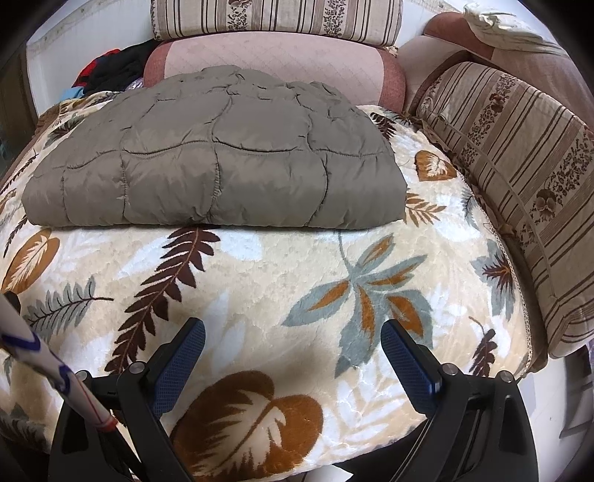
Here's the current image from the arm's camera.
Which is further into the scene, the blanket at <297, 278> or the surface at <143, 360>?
blanket at <297, 278>
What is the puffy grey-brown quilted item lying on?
It is lying on the cream cover with a leaf pattern.
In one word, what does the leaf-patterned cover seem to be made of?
Fabric
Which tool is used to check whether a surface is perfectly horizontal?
A spirit level
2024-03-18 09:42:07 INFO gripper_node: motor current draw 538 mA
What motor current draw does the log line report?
538 mA
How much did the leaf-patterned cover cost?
The photo can't show that
